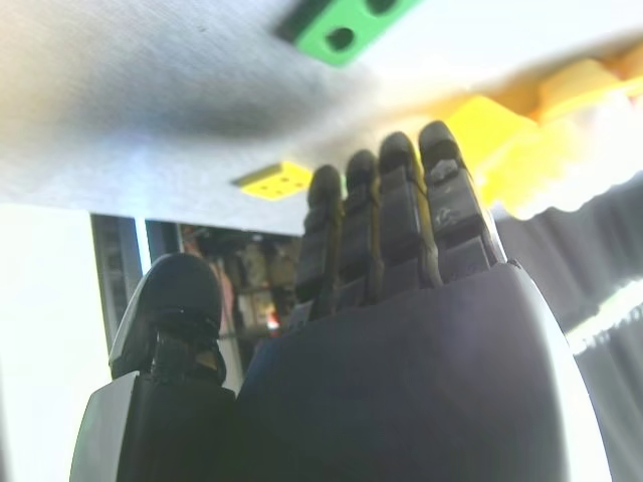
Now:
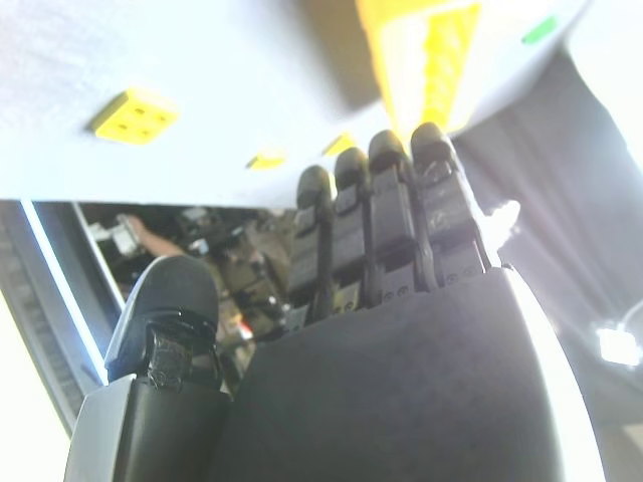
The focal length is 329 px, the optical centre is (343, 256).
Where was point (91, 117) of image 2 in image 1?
[240, 177]
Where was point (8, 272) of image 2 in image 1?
[104, 257]
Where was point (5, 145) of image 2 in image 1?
[164, 186]
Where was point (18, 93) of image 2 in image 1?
[197, 158]
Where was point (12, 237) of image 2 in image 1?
[115, 225]
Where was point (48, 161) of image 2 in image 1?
[189, 198]
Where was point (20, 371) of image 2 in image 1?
[92, 350]
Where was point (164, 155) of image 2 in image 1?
[280, 202]
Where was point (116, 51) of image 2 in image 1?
[291, 141]
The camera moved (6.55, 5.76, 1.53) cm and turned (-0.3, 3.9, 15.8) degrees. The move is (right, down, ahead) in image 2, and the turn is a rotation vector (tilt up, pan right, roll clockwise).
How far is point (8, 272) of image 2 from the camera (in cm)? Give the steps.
In image 1: (104, 257)
Lens distortion: too large to triangulate
Depth by eye ≈ 32.9 cm
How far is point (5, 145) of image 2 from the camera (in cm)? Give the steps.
In image 1: (164, 186)
Lens distortion: too large to triangulate
Depth by eye ≈ 19.8 cm
